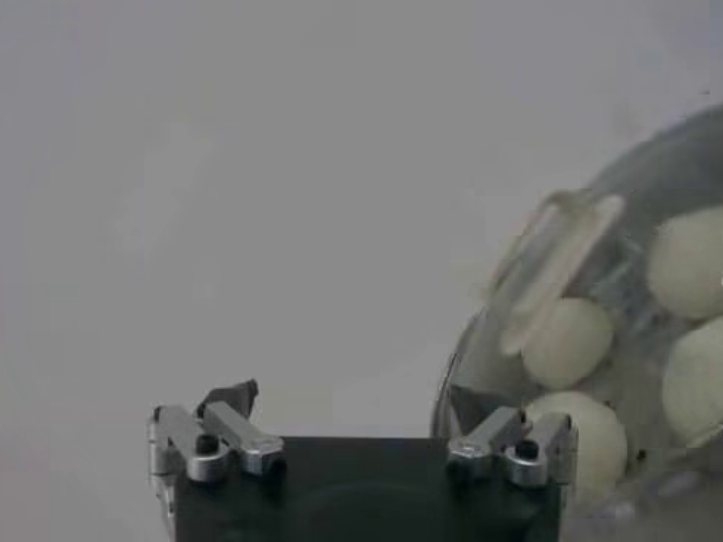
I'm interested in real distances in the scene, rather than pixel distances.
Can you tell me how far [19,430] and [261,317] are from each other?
1.143ft

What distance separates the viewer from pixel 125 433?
24.10 inches

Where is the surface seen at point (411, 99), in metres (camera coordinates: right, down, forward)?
(0.065, -0.227, 0.647)

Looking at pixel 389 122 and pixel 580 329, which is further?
pixel 389 122

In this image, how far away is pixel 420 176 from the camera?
0.65 metres

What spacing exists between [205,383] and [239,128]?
1.109 feet

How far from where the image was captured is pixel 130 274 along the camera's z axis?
618 mm

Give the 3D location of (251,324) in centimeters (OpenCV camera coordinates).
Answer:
(-14.8, 7.1, 63.8)

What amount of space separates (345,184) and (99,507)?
1.762 feet

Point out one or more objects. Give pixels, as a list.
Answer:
- covered steamer (480, 368)

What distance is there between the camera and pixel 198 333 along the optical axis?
631 millimetres

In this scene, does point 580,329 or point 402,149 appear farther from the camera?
point 402,149

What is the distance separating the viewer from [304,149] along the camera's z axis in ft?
2.09

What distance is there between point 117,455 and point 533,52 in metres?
0.77

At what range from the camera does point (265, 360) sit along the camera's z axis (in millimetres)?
640

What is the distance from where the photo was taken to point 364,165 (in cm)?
64.6

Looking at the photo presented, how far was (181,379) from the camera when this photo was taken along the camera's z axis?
0.62 m
